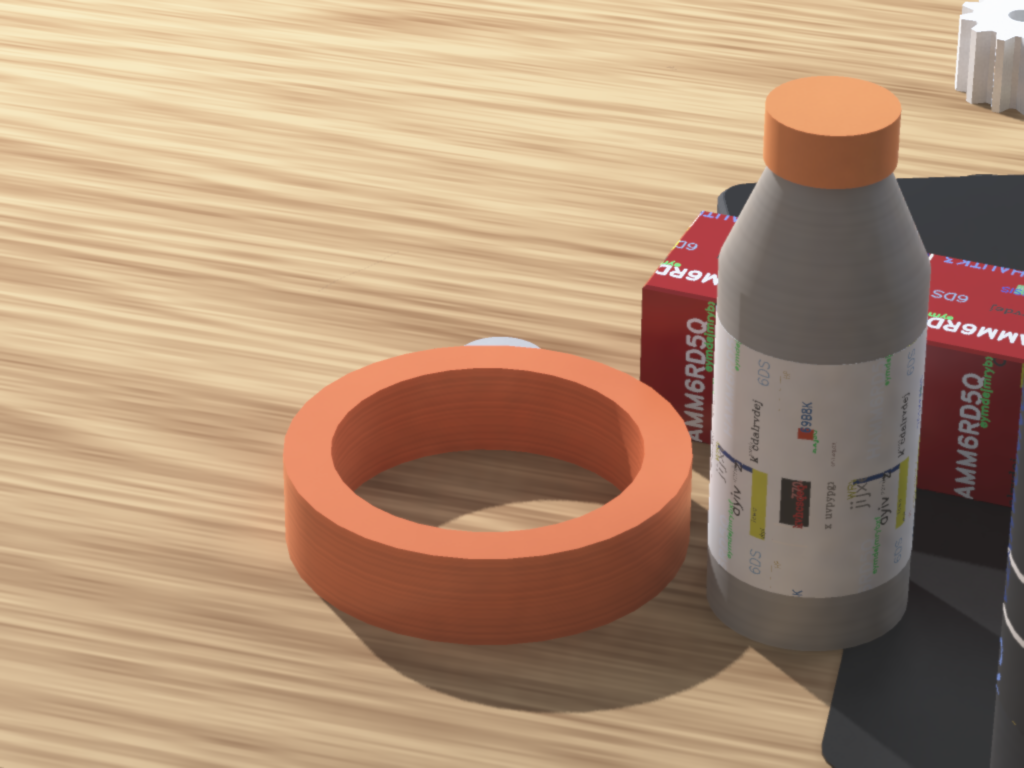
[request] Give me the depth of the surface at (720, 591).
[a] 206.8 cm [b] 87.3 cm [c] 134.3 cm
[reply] b
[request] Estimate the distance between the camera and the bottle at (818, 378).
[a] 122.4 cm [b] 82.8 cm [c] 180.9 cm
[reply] b
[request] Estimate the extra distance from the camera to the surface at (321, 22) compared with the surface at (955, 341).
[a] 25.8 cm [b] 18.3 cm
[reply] a
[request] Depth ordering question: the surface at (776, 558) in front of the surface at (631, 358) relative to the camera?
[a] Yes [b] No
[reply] a
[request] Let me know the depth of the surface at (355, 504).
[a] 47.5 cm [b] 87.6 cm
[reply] b
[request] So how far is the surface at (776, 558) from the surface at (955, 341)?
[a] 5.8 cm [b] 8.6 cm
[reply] b
